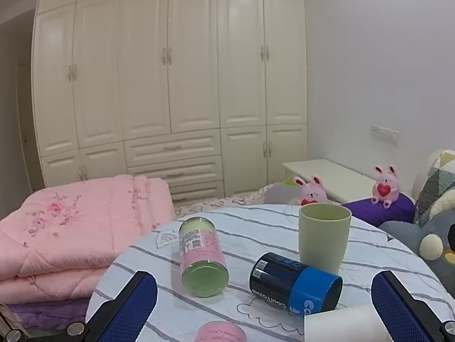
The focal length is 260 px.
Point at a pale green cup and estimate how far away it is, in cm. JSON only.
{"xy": [323, 224], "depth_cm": 33.9}
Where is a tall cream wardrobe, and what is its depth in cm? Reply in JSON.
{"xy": [168, 55], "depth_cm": 168.4}
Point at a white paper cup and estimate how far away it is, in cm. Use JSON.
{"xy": [351, 334], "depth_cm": 21.7}
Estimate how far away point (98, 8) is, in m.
1.313
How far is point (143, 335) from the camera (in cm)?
26.6
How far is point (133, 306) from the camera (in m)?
0.083
